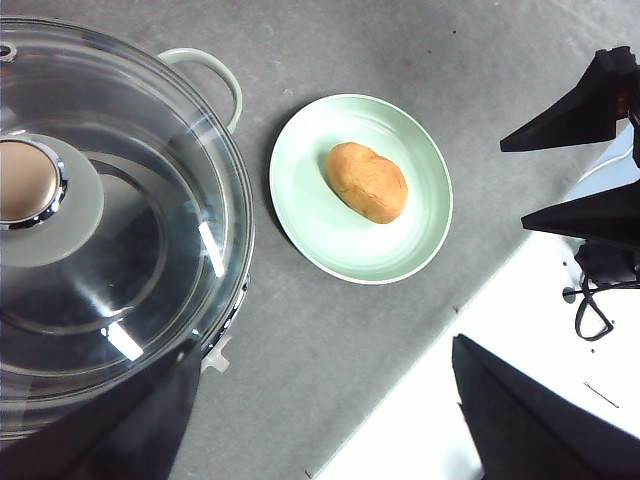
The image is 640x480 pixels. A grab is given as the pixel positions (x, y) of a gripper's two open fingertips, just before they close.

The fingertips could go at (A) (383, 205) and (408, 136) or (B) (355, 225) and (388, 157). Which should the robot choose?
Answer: B

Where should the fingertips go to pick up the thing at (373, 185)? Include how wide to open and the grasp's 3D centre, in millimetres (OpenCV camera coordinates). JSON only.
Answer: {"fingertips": [[342, 218], [375, 149]], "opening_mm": 90, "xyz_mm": [28, -59, 470]}

